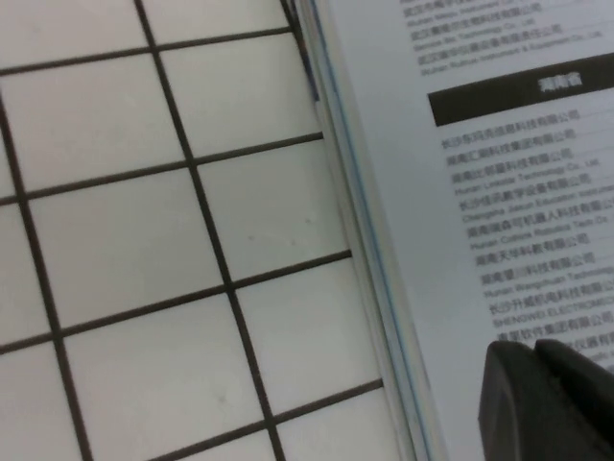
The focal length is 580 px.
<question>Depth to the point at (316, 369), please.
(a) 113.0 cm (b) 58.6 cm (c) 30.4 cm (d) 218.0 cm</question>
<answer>c</answer>
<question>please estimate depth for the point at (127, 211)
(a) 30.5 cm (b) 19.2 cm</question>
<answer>a</answer>
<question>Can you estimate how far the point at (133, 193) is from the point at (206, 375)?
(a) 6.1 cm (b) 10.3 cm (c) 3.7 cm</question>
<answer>b</answer>
